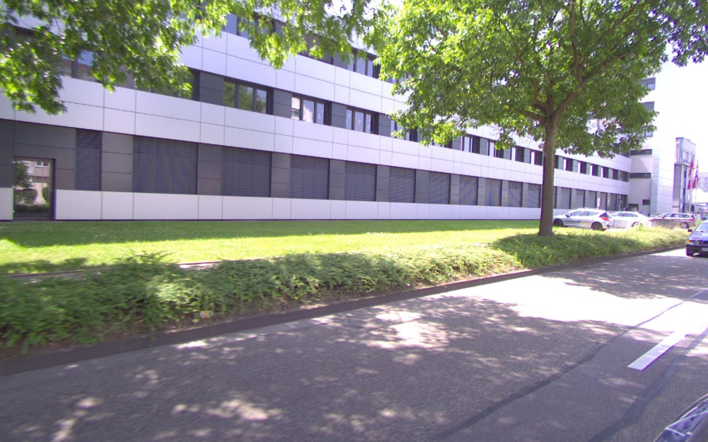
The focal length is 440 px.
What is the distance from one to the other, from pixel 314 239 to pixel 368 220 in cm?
1052

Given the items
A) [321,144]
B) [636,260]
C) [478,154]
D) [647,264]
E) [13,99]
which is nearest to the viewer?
[13,99]

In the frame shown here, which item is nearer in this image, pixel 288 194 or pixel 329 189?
pixel 288 194

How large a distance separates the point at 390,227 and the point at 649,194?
61.1 m

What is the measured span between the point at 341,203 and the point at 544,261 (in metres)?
14.6

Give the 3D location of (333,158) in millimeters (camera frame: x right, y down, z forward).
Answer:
(-1148, -3418, 24945)

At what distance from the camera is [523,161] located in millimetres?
40744

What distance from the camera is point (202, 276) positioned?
5618 millimetres

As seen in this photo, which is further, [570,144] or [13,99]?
[570,144]

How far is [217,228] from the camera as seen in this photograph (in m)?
15.5

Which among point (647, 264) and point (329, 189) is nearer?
point (647, 264)

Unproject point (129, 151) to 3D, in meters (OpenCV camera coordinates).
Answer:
(-8.99, -2.68, 17.08)

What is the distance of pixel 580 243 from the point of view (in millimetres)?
13512

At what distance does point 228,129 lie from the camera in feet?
65.5

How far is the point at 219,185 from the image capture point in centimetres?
1997

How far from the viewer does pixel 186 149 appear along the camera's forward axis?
18.9 meters

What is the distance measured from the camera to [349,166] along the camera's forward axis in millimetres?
25840

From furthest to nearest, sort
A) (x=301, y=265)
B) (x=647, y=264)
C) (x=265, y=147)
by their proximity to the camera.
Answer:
(x=265, y=147) → (x=647, y=264) → (x=301, y=265)

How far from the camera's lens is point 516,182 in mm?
40732

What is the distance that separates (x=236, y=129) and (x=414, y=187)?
14058 millimetres

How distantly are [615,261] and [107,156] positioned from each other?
18121mm

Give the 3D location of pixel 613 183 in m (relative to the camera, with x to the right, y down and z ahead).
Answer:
(33.07, -4.64, 58.64)

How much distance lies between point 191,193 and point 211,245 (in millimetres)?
8541
